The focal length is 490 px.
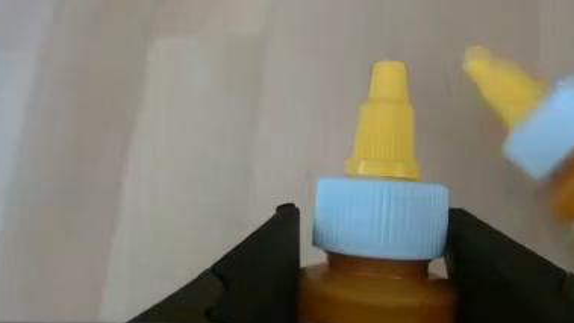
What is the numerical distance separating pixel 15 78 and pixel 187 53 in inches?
2.95

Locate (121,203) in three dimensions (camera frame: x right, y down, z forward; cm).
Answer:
(-5.8, 1.5, 18.0)

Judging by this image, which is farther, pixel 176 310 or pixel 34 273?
pixel 34 273

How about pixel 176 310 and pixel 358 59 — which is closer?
pixel 176 310

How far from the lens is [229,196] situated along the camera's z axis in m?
0.169

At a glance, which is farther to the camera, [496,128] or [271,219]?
[496,128]

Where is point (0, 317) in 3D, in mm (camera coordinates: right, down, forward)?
(-101, 55, 183)

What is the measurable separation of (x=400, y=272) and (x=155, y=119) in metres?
0.123

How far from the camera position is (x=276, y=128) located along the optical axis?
6.67 inches

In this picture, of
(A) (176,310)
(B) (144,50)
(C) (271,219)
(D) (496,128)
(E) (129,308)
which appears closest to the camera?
(A) (176,310)

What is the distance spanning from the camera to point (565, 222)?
12.2cm

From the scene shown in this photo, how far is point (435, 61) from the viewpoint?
6.26 inches

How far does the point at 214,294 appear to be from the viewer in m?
0.068

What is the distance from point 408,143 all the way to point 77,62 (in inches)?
5.97

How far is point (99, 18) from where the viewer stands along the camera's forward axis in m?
0.200

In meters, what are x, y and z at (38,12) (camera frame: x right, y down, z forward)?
(-0.103, -0.062, 0.210)

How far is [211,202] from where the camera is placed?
0.170 metres

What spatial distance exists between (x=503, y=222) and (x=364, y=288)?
78 mm

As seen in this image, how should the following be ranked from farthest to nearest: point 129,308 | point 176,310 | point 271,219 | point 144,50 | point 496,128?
point 144,50 > point 129,308 > point 496,128 > point 271,219 > point 176,310

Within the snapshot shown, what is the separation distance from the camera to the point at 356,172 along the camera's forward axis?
3.78 inches

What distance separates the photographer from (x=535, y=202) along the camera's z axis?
142 millimetres

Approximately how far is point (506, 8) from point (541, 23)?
12 mm

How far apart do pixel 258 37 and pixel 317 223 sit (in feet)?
0.337
